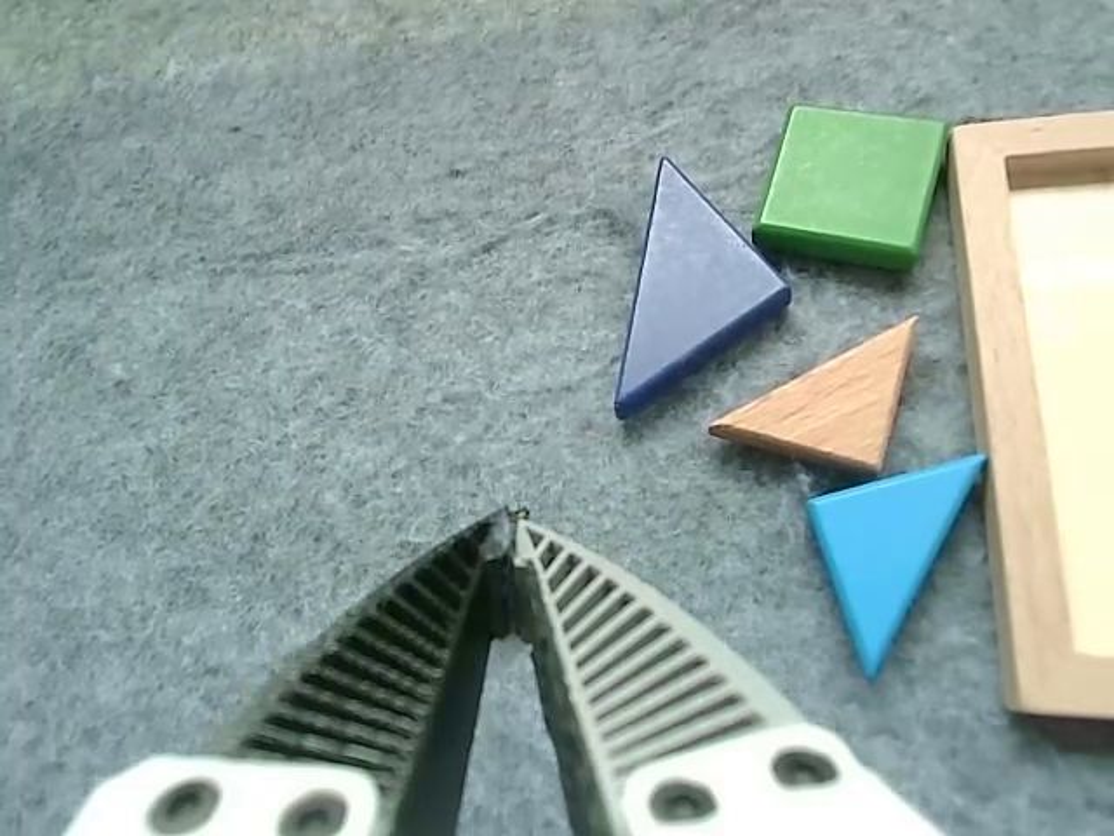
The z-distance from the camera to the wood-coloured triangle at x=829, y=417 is 15.6 cm.
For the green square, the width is 3.3 cm.
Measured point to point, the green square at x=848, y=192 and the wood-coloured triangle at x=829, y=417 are 5.2 cm apart.
